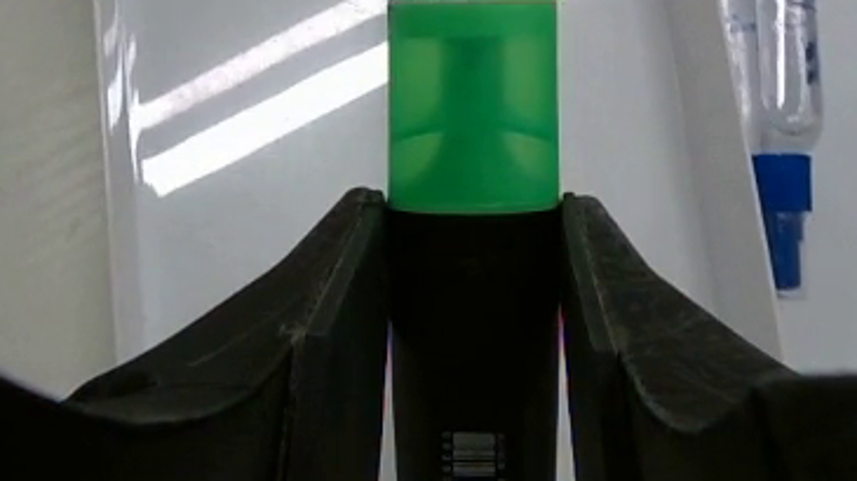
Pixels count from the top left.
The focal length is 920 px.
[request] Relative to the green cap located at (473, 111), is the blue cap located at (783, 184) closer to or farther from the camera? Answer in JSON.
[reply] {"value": "farther"}
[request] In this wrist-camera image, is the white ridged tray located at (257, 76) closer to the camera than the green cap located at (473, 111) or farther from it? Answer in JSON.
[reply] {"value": "farther"}
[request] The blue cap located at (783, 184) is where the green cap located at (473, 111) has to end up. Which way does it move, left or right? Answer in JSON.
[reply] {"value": "right"}
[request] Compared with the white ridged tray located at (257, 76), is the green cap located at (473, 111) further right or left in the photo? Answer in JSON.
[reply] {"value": "right"}
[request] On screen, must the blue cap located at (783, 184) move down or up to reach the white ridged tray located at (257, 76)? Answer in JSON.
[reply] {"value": "up"}
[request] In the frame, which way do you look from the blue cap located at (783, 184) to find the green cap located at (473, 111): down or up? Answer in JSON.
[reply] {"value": "up"}
